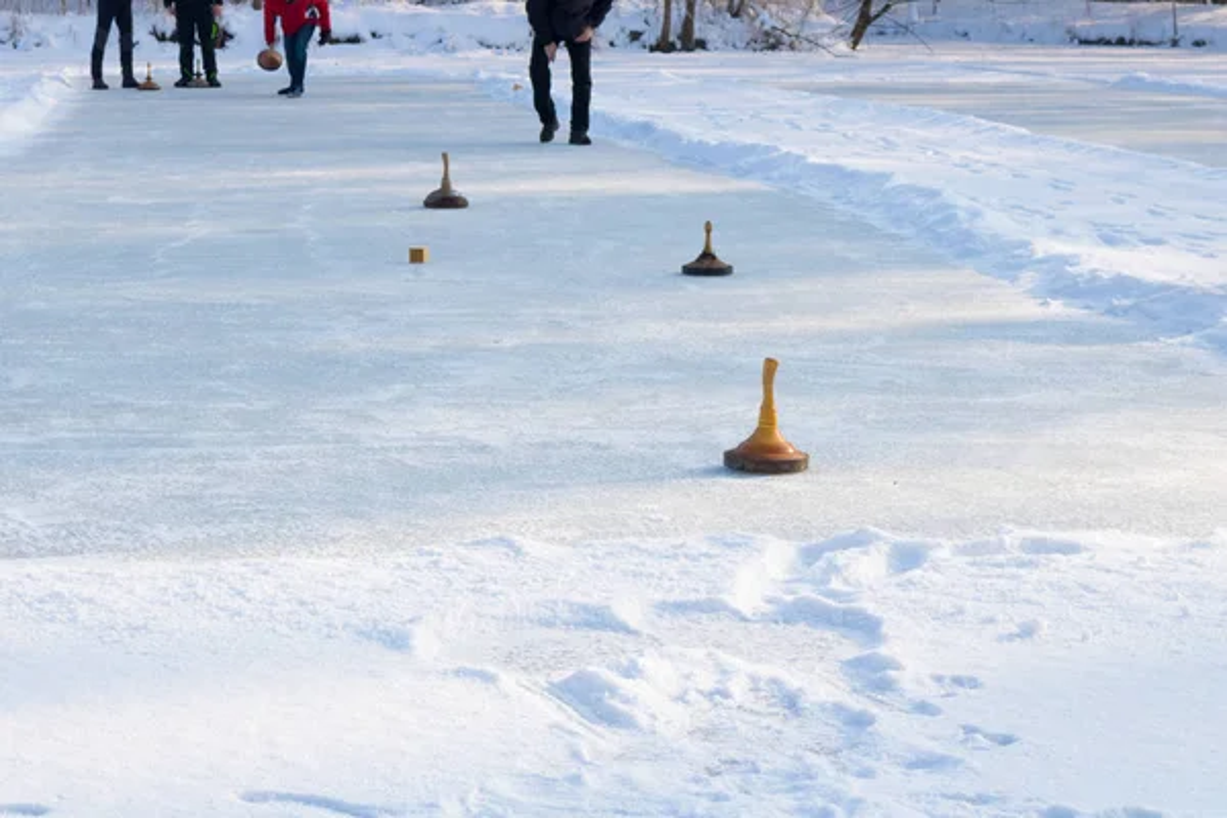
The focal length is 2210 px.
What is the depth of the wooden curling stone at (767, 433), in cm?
525.4
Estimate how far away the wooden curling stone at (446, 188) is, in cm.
1175.0
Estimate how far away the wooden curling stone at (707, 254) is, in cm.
899.2
